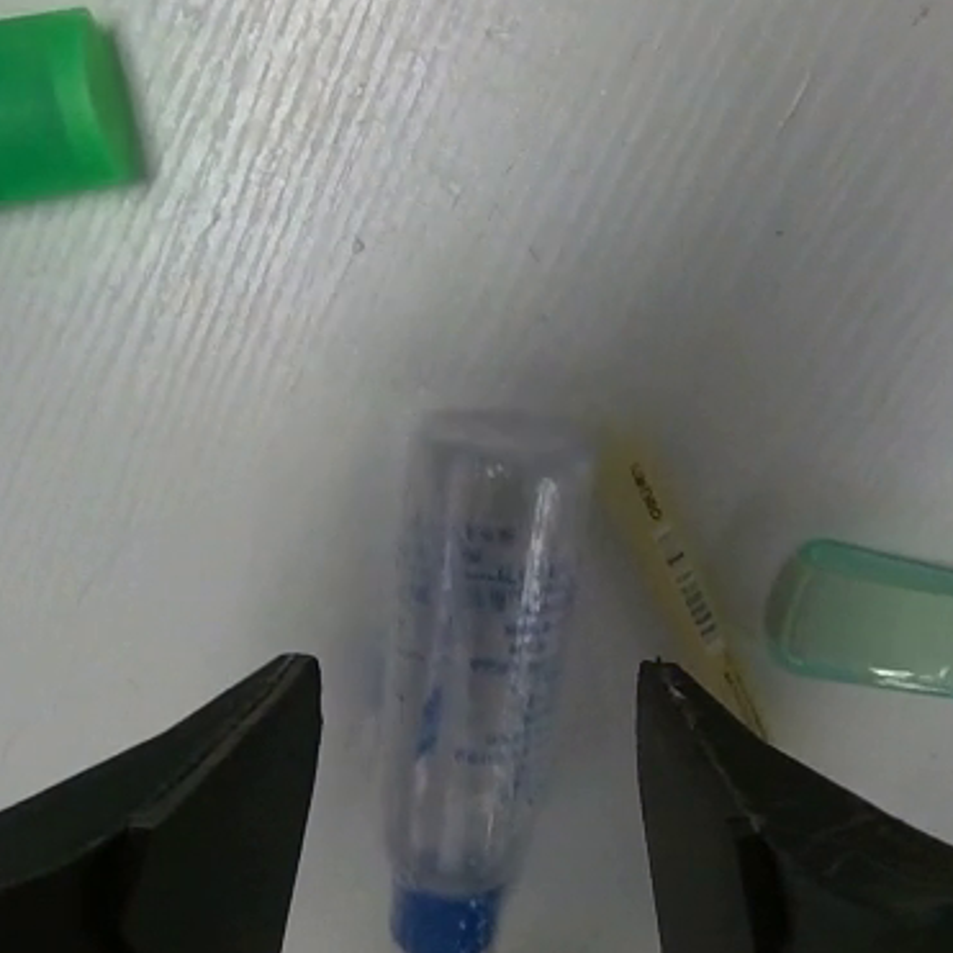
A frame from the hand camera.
> how far in front of the tool tip is the translucent blue tube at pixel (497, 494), along the approach
Round it.
Around 4 cm
> how far in front of the tool tip is the green cap, along the approach
Round it.
Around 7 cm
> So if I just push forward from here, do I pass within 4 cm of the green cap?
Nope
